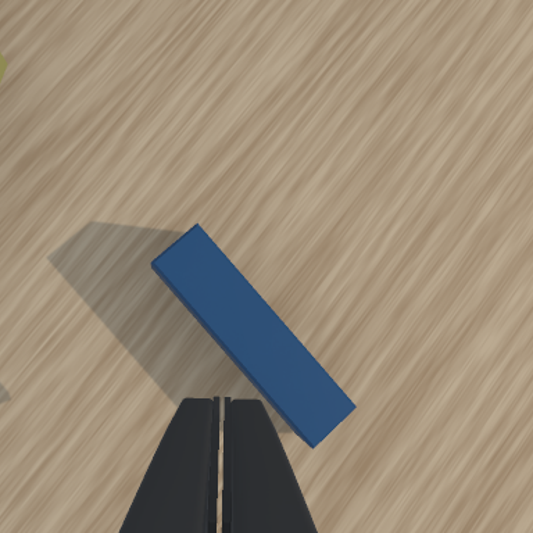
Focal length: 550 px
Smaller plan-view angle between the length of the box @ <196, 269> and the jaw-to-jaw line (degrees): 47°
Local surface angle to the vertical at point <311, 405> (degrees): 90°
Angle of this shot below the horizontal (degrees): 78°
